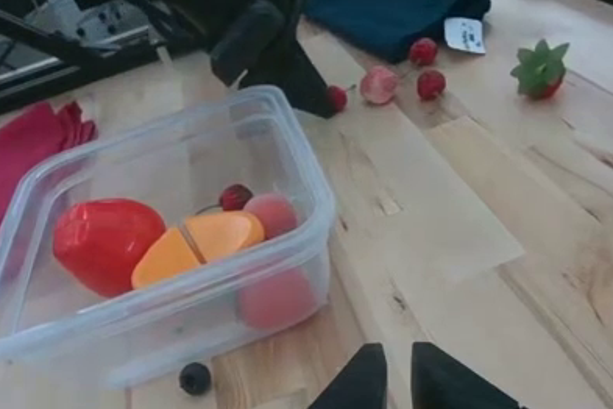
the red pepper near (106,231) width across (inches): 2.0
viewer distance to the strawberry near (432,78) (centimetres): 40.1
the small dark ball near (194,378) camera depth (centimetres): 24.8
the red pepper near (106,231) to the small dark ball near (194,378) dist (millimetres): 99
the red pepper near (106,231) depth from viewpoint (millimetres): 278
